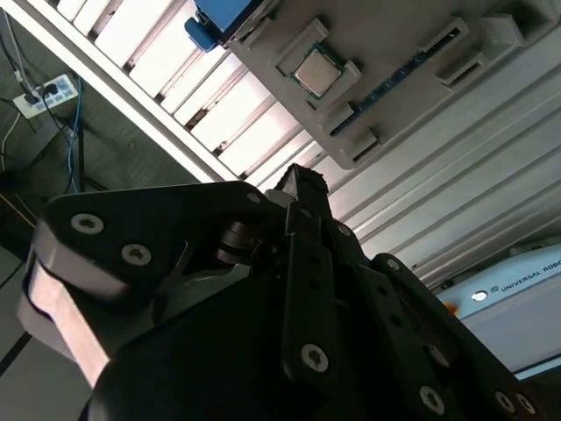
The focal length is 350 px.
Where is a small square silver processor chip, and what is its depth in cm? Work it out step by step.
Position in the image: (316, 74)
Endpoints: (305, 87), (329, 58)
Size in the image = sqrt((329 - 305)^2 + (87 - 58)^2) = 38 px
Actual size ≈ 3.2 cm
Depth = focal length * actual size / size in the image = 350 * 3.2 / 38 = 29.5 cm
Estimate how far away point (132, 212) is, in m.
0.085
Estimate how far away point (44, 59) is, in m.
1.143
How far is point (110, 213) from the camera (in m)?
0.081
